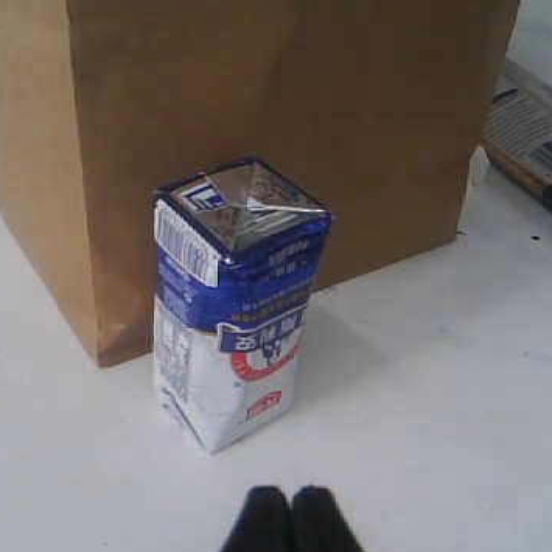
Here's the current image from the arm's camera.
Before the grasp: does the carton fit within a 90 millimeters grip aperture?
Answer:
yes
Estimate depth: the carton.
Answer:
approximately 243 millimeters
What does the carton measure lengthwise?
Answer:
approximately 107 millimeters
